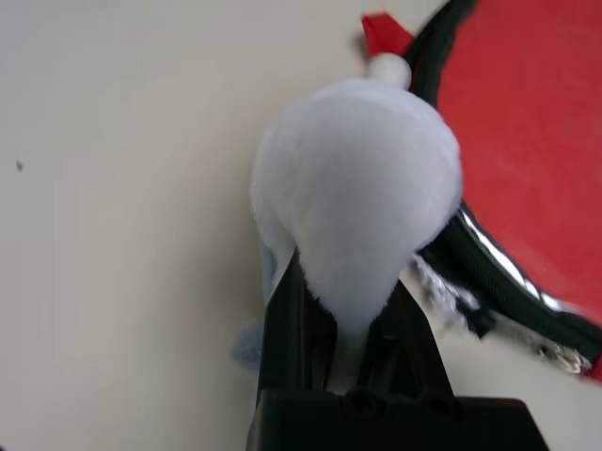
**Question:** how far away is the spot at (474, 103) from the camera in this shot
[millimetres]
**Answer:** Approximately 165mm.

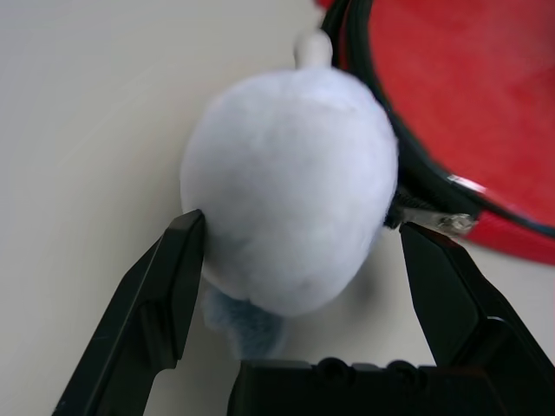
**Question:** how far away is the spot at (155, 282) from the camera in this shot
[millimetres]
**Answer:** Approximately 82mm.

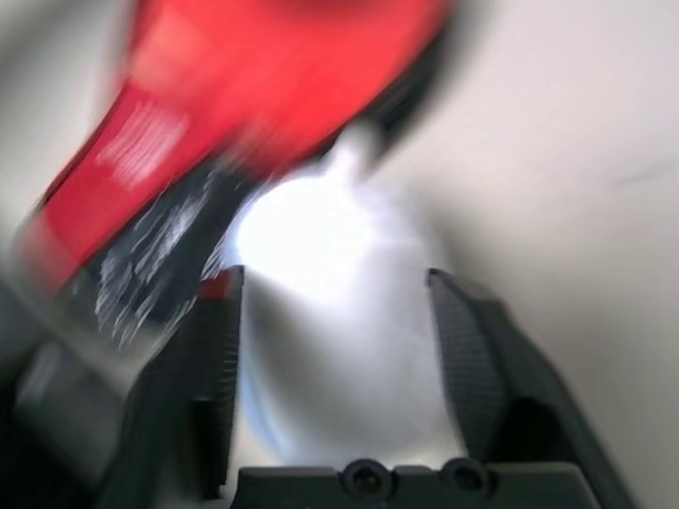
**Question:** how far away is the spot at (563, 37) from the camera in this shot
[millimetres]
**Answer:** Approximately 254mm.

